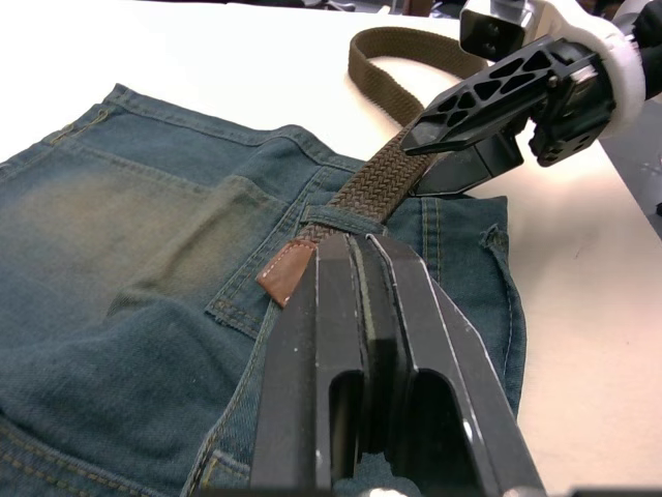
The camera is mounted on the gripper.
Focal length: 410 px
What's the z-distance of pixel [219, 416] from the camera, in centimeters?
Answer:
Roughly 17.4 centimeters.
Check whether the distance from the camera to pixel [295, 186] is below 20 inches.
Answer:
Yes
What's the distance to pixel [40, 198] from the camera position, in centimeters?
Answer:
Roughly 29.0 centimeters from the viewpoint.
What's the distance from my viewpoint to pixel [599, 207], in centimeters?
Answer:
Pixel [599, 207] sits about 29.7 centimeters away.
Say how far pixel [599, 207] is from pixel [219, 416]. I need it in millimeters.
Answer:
294 millimeters or so.
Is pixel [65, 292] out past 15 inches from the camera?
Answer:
No
